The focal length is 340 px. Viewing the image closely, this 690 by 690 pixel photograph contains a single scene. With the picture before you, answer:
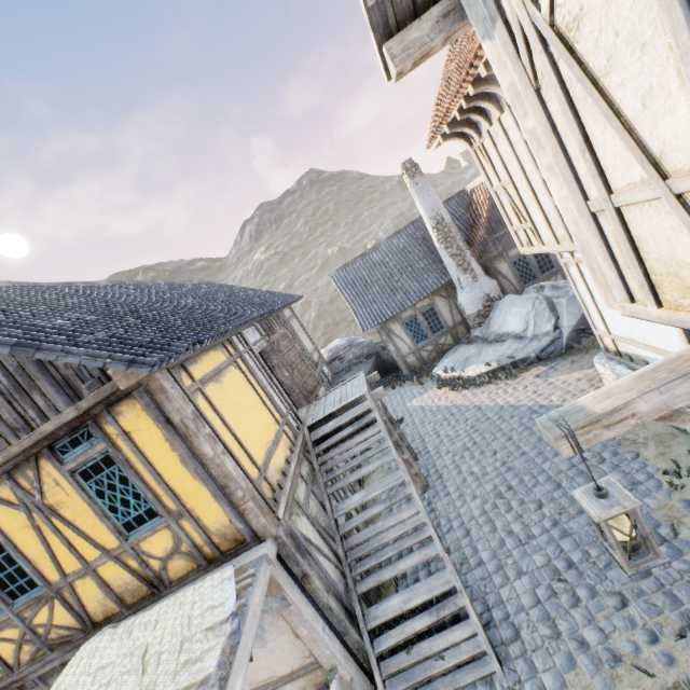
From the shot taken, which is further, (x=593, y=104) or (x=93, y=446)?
(x=93, y=446)

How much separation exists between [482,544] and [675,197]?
6.51 m

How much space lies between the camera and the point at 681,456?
5898 millimetres

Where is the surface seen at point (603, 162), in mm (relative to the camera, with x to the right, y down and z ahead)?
(1791, -1267, 2393)

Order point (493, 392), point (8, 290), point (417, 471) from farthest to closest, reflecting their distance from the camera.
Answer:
1. point (493, 392)
2. point (417, 471)
3. point (8, 290)

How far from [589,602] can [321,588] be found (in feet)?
12.5

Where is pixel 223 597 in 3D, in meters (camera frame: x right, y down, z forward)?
(-1.47, 3.07, 4.19)

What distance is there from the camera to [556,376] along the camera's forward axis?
32.5 ft

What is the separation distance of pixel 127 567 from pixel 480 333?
527 inches

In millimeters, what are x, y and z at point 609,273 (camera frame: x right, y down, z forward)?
(2249, -609, 2932)

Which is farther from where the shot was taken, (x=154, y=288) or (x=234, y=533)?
(x=154, y=288)

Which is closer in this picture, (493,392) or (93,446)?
(93,446)

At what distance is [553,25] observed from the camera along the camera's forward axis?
7.06ft

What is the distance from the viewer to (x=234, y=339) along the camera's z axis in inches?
305

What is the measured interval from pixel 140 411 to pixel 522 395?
31.5 ft

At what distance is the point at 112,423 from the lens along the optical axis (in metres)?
4.67

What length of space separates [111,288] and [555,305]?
13.2 m

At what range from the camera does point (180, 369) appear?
5199 mm

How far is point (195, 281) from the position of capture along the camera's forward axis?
15.1m

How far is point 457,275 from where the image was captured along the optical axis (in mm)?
14289

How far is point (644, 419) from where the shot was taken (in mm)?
2230

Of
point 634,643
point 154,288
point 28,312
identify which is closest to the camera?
point 634,643

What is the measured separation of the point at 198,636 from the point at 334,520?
10.6 feet
